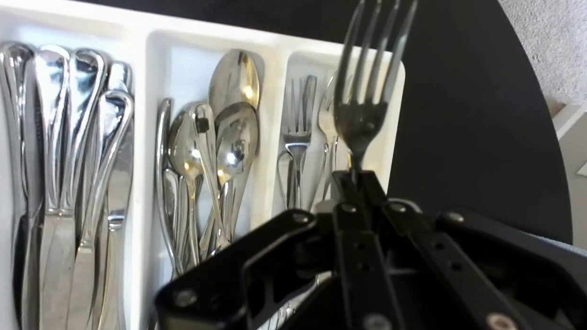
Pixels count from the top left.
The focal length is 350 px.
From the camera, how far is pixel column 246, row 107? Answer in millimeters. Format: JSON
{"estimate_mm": 277}

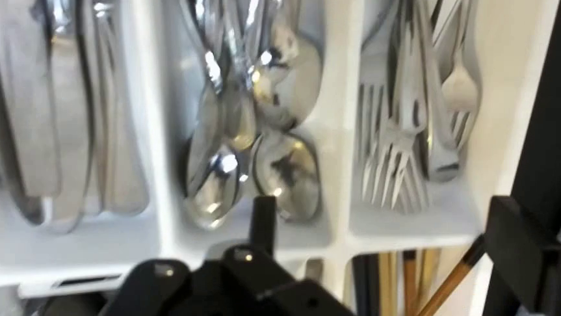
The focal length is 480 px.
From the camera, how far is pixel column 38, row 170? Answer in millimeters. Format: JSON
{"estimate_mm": 244}

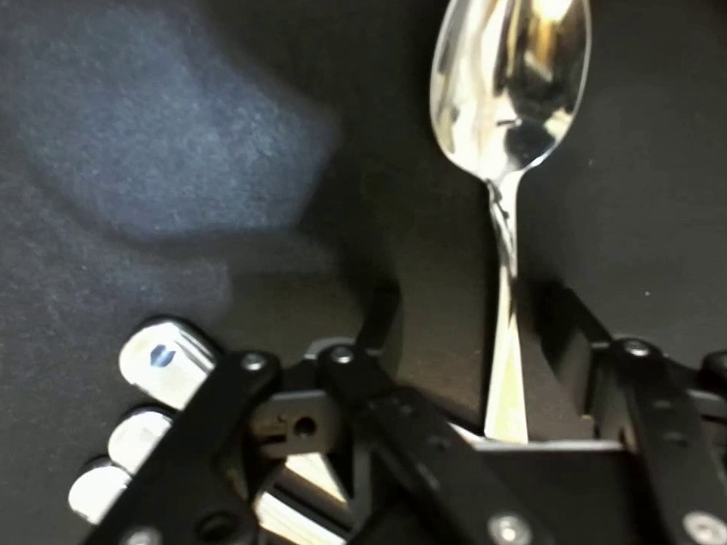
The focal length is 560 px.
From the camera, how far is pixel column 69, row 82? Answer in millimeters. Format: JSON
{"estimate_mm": 136}

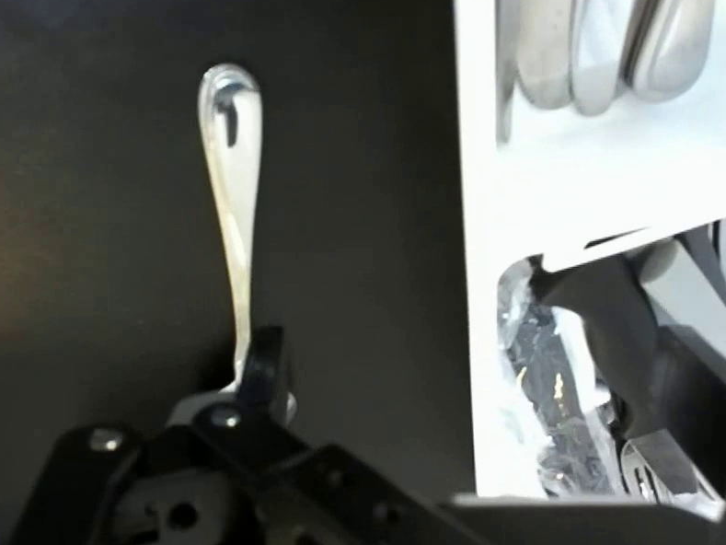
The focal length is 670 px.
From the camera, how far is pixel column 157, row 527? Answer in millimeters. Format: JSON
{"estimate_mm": 111}

